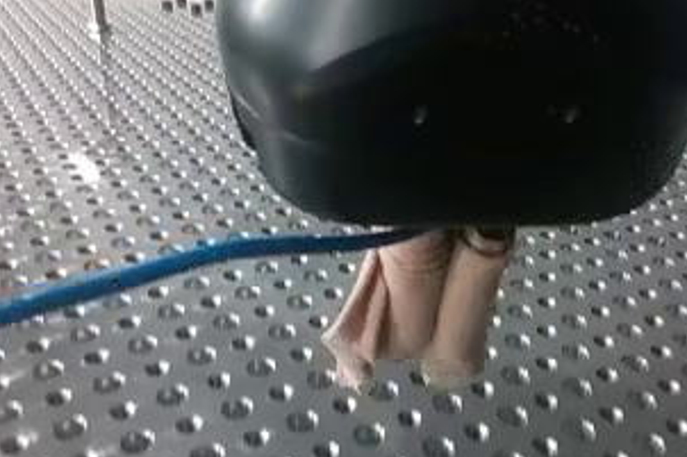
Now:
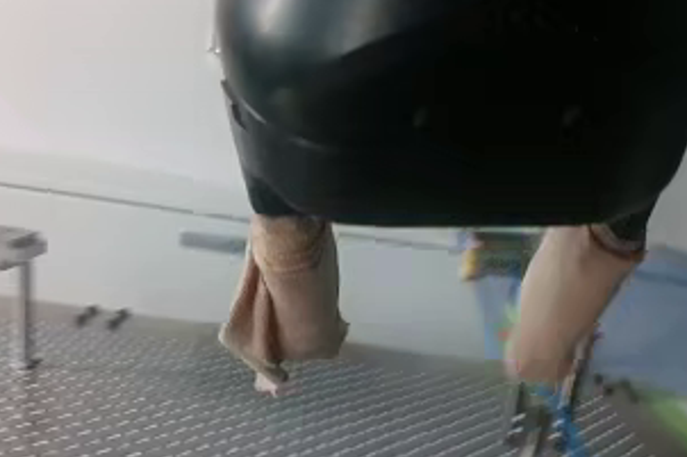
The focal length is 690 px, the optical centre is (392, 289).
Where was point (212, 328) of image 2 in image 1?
hidden
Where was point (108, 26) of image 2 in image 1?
out of view
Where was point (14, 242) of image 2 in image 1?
out of view
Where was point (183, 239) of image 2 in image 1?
out of view
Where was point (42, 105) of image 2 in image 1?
out of view
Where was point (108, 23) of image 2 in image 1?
out of view
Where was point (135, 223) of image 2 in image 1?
out of view
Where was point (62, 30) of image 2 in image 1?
out of view
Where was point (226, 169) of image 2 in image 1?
out of view
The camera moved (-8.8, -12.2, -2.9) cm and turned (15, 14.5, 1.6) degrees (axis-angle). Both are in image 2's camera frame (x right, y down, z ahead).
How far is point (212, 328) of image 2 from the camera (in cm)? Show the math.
Same point in image 1: hidden, so can't triangulate
Depth ≈ 70.7 cm
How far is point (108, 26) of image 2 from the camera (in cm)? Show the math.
Same point in image 1: out of view, so can't triangulate
Depth ≈ 126.8 cm
